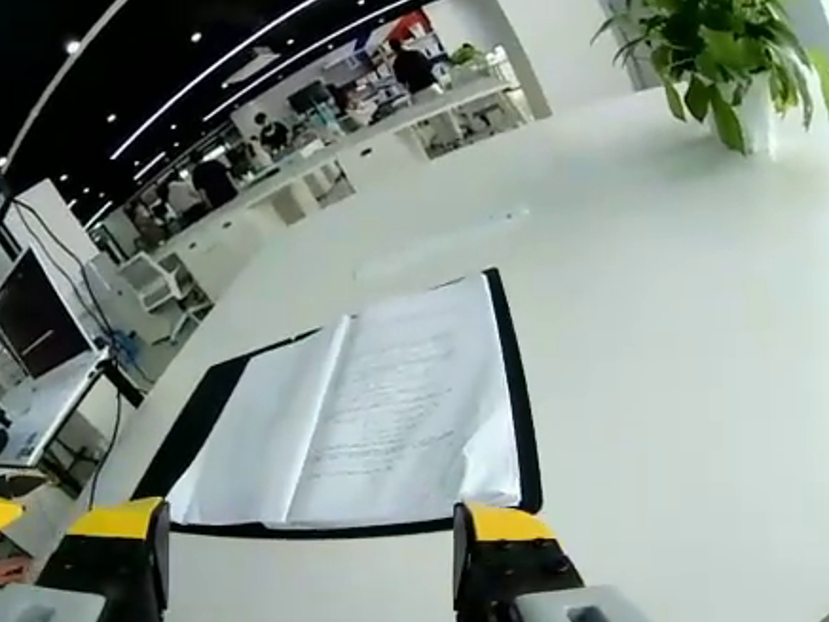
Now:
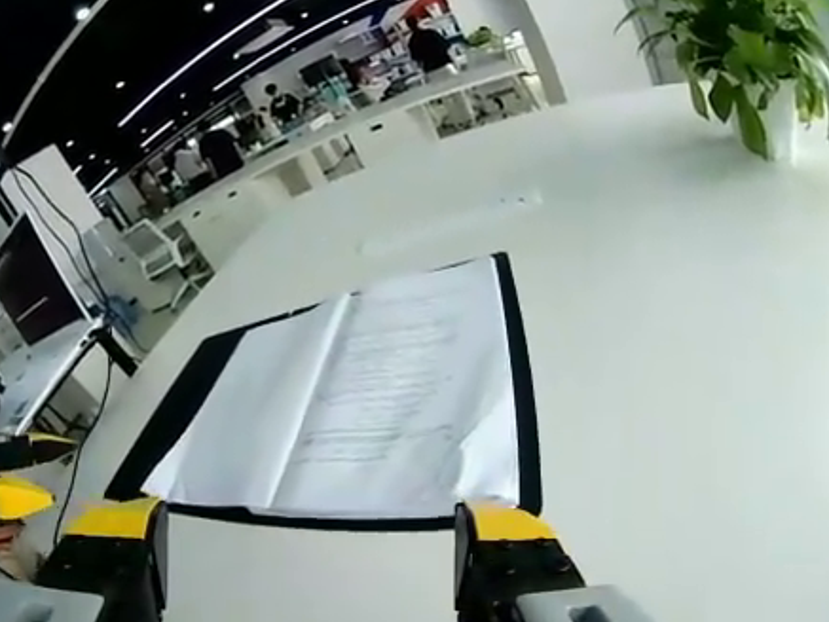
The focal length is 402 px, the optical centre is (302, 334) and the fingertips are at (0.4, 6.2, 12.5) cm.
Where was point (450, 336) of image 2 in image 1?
[448, 351]
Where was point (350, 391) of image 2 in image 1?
[355, 408]
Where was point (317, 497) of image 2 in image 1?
[329, 509]
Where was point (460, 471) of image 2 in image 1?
[463, 475]
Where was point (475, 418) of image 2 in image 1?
[475, 424]
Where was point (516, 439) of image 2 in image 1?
[515, 441]
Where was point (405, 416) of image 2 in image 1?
[408, 428]
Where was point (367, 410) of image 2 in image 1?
[372, 425]
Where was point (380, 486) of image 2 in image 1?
[388, 494]
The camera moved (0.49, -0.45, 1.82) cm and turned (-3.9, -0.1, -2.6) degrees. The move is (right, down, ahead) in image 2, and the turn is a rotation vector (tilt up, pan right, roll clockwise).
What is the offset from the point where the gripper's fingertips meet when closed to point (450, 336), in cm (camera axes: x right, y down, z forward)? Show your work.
Same point in image 1: (448, 351)
Lens distortion: small
Without the rotation = (448, 351) rotated by (3.9, 0.1, 2.6) degrees = (448, 330)
Parallax in y = 330 - 336 = -6 px, too small to triangulate
Depth ≈ 34.5 cm
Right of the camera ≈ 13.3 cm
Down from the camera ≈ 0.2 cm
From the fingertips = (right, down, depth) - fingertips = (13.3, 0.2, 34.5) - (0.4, 6.2, 12.5) = (12.9, -6.0, 22.0) cm
Between the fingers? no
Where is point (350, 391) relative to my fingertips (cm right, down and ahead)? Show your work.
Same point in image 1: (355, 408)
Lens distortion: small
Without the rotation = (355, 408) rotated by (3.9, 0.1, 2.6) degrees = (352, 382)
Parallax in y = 382 - 391 = -9 px, too small to triangulate
Depth ≈ 35.6 cm
Right of the camera = (x - centre x) · depth / focal length = (350 - 302) · 35.6 / 402 = 4.3 cm
Down from the camera = (y - centre y) · depth / focal length = (391 - 334) · 35.6 / 402 = 5.0 cm
From the fingertips = (right, down, depth) - fingertips = (4.3, 5.0, 35.6) - (0.4, 6.2, 12.5) = (3.9, -1.2, 23.1) cm
Between the fingers? no
